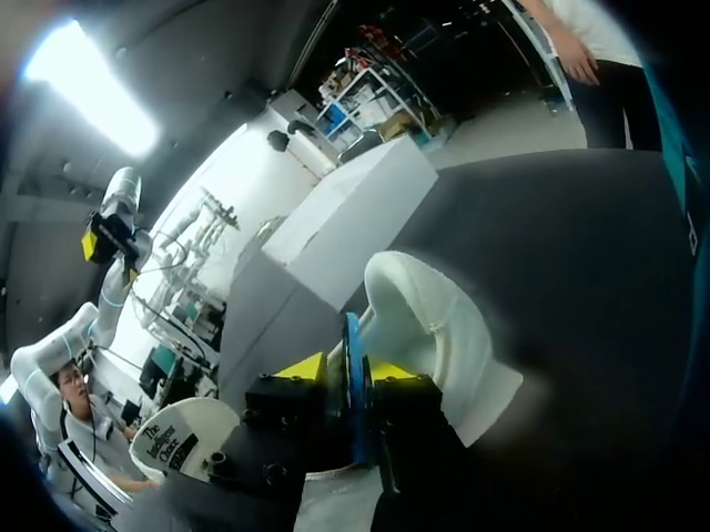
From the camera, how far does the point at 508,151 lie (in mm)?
1495

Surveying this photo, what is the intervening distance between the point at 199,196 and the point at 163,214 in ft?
11.606

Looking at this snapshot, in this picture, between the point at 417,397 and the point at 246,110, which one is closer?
the point at 417,397

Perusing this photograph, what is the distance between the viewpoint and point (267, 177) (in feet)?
14.108

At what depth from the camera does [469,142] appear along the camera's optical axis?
2.093 metres

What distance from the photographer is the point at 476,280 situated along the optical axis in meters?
0.191

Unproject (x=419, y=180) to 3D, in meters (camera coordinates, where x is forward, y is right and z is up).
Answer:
(0.355, 0.119, 0.146)

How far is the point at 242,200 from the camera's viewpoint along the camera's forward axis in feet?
13.769

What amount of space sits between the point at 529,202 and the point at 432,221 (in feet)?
0.463

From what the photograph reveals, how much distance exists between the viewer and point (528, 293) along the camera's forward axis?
14.2 cm

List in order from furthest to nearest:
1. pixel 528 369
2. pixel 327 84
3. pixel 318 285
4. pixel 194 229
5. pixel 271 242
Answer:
pixel 327 84 > pixel 194 229 > pixel 271 242 > pixel 318 285 > pixel 528 369

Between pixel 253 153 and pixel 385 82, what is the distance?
9.825 feet

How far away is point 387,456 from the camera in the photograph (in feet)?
0.170

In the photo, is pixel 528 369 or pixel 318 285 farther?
pixel 318 285

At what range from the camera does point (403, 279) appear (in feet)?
0.302

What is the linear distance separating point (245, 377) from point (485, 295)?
45.3 cm

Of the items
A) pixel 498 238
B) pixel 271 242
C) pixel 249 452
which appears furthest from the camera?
pixel 271 242

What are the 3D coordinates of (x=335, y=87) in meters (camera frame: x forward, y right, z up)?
(2.876, -0.190, 2.865)

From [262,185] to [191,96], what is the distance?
2.385 meters

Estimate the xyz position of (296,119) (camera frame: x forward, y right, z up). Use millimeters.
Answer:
(4223, -1094, 3221)

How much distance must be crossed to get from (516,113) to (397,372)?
306.5 cm

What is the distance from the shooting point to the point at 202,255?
2844 mm

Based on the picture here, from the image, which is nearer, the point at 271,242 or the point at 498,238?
the point at 498,238
